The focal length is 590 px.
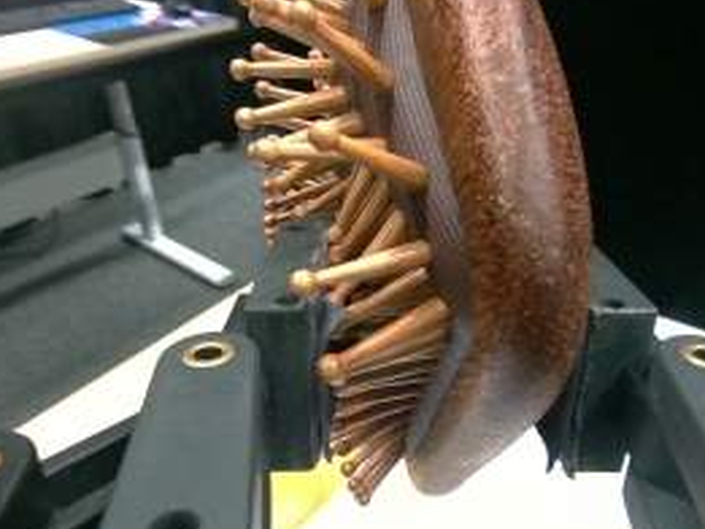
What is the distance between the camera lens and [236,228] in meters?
2.065

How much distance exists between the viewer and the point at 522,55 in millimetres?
67

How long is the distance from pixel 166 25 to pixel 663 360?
4.685 ft

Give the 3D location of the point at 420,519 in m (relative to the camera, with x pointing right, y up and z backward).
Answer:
(0.046, -0.171, -0.385)

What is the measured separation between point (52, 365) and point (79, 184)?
53.2cm

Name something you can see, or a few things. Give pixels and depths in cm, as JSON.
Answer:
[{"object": "hairbrush", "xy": [501, 219], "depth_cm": 6.7}]

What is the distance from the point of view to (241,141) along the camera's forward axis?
2.720m

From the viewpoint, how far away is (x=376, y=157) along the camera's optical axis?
0.084 meters

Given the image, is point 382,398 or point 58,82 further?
point 58,82

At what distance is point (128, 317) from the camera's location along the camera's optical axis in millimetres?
1681

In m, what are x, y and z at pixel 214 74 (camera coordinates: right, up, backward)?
(-0.553, 0.769, -2.432)

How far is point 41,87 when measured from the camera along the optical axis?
1047 mm

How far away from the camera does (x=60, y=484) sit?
6.8 centimetres

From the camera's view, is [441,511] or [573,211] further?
[441,511]

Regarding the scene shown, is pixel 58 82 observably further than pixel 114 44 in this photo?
No

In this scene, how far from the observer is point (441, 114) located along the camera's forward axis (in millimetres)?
73

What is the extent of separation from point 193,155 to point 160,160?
0.183m
